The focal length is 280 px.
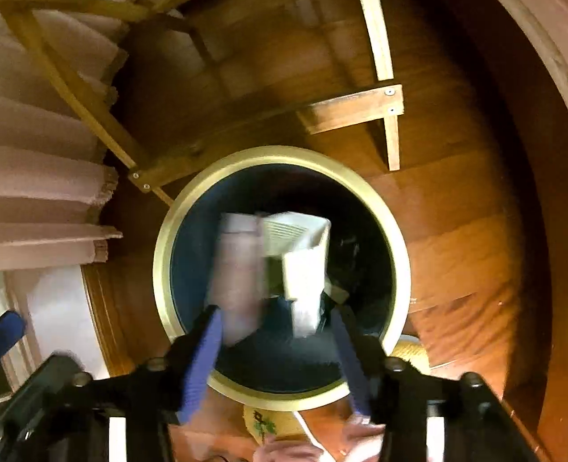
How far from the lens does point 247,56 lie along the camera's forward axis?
54.2cm

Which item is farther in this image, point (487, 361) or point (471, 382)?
point (487, 361)

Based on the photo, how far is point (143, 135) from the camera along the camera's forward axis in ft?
2.00

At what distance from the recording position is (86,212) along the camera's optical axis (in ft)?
1.62

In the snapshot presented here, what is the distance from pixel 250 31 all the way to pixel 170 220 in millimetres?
572

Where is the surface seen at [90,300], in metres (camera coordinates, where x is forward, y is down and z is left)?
(0.546, 0.169, 0.486)

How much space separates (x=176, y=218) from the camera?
0.810ft

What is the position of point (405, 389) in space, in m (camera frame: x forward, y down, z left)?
(0.065, 0.046, -0.036)

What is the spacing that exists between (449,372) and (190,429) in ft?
2.06

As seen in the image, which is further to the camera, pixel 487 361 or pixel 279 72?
pixel 279 72

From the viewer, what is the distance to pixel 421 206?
1.363 ft

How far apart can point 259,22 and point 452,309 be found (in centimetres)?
75.6

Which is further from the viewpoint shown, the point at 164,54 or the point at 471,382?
the point at 164,54

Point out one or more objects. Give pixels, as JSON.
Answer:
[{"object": "bin", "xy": [160, 243]}]

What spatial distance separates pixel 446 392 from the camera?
0.06 m

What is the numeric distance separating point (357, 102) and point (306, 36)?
350 millimetres

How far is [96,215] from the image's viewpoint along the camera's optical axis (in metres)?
0.52

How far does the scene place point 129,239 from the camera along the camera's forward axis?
1.914ft
